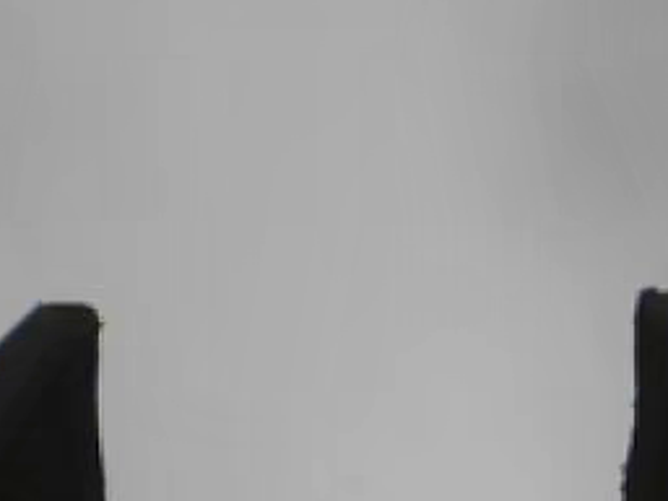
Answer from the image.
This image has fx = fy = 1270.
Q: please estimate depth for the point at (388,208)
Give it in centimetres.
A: 42.7 cm
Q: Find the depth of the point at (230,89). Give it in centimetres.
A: 43.8 cm
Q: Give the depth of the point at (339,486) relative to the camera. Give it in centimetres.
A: 43.2 cm
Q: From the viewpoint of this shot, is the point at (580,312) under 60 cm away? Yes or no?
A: yes
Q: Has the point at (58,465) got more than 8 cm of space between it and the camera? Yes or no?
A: yes
